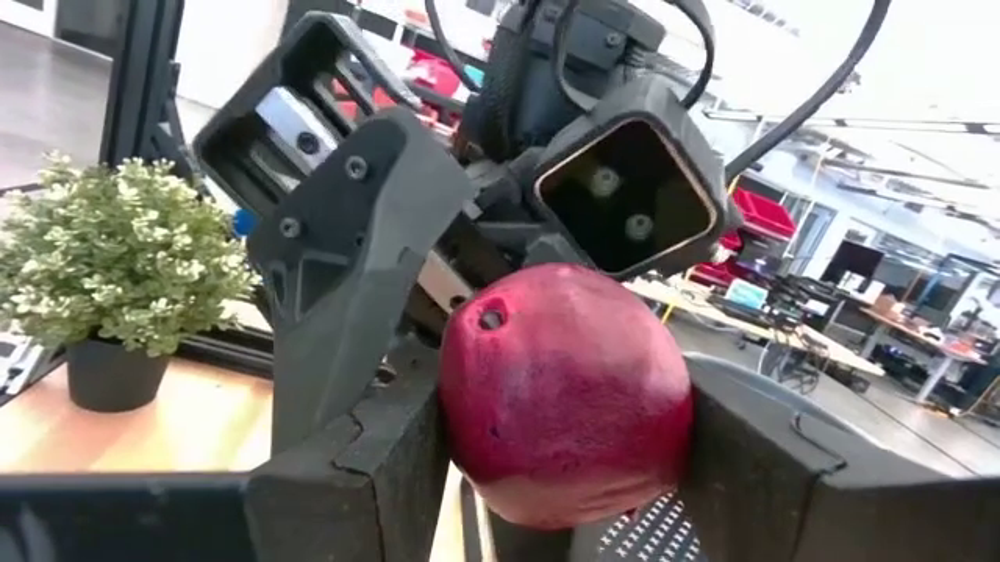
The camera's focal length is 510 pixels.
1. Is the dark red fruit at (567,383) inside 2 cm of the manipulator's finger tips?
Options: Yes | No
No
